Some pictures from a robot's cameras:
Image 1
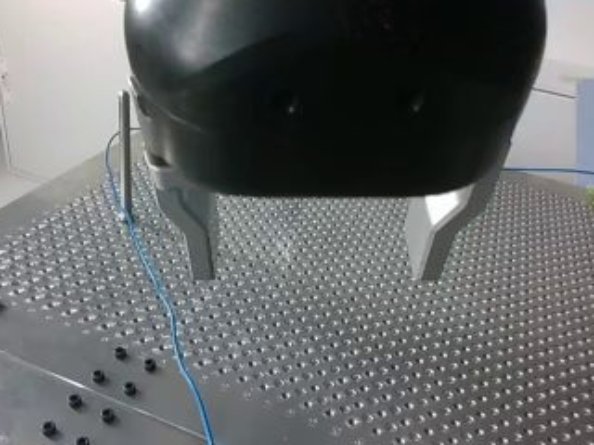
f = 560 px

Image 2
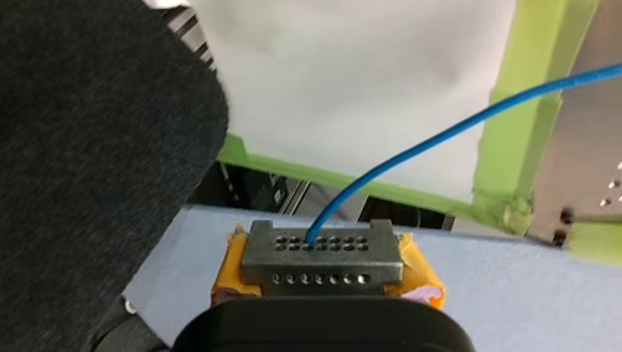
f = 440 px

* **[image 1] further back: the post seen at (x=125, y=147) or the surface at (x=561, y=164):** the surface at (x=561, y=164)
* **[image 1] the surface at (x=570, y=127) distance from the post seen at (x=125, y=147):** 109.9 centimetres
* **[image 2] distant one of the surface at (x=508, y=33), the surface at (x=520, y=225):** the surface at (x=520, y=225)
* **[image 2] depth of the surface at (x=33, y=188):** 32.0 centimetres
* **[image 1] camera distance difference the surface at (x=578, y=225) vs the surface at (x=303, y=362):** 32.2 centimetres
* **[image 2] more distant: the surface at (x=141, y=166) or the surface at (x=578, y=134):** the surface at (x=141, y=166)
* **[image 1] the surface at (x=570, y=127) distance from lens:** 134.0 centimetres
